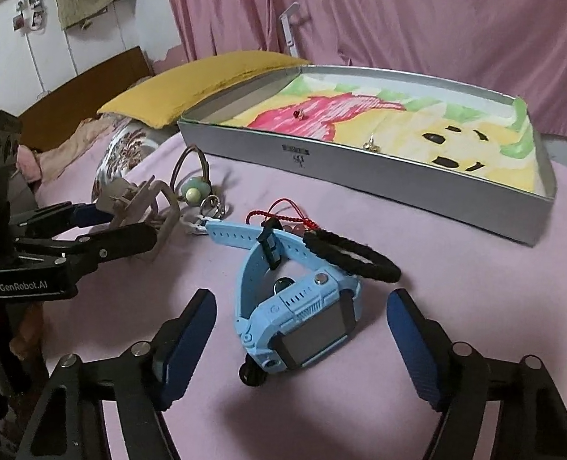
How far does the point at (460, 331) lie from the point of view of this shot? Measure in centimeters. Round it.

11 centimeters

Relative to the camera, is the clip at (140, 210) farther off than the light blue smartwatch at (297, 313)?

yes

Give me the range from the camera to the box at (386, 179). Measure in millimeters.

165 millimeters

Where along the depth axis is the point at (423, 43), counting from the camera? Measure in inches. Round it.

35 inches

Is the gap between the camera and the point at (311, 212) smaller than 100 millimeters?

no

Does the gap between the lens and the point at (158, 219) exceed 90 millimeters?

yes

